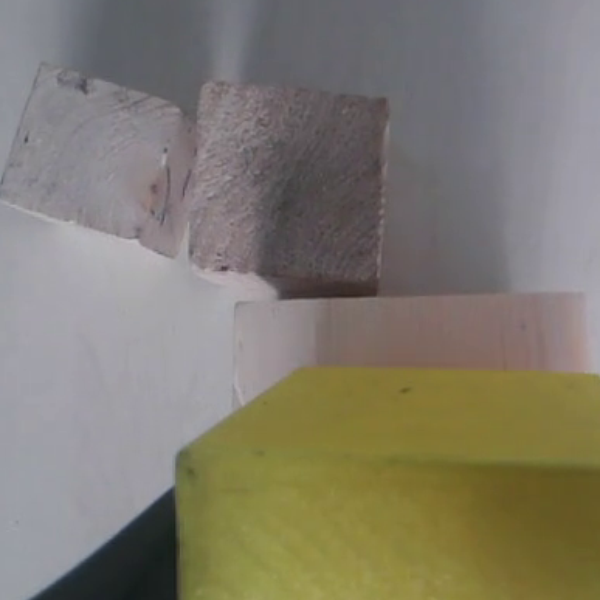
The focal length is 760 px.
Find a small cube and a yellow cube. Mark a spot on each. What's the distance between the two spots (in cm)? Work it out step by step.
Small cube: pixel (286, 210), depth ≈ 20.0 cm
Yellow cube: pixel (417, 543), depth ≈ 8.6 cm
Offset across the image ≈ 6.3 cm
Depth offset = 20.0 - 8.6 = 11.4 cm
Straight-line distance = sqrt(offset across the image^2 + depth offset^2) = sqrt(6.3^2 + 11.4^2) = 13.0 cm
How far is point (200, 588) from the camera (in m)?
0.089
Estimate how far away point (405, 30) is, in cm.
25.6
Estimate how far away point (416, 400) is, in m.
0.122
